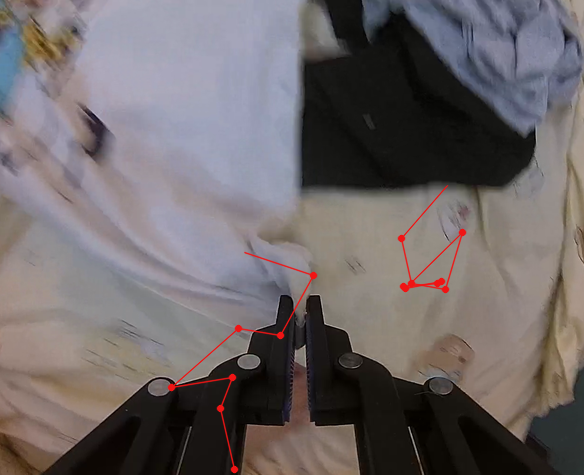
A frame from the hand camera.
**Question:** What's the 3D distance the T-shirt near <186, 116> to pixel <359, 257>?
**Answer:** roughly 0.107 m

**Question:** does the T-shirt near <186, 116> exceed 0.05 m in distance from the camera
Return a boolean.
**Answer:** true

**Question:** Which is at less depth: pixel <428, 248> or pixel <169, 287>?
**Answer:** pixel <169, 287>

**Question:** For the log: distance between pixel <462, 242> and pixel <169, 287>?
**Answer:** roughly 0.162 m

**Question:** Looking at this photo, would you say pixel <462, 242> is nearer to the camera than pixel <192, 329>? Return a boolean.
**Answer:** false

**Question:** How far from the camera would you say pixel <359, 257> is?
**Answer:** roughly 0.141 m

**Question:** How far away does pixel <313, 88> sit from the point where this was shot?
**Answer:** roughly 0.125 m

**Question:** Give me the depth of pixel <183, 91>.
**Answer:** roughly 0.111 m

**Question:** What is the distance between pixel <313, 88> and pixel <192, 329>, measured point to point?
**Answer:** roughly 0.131 m

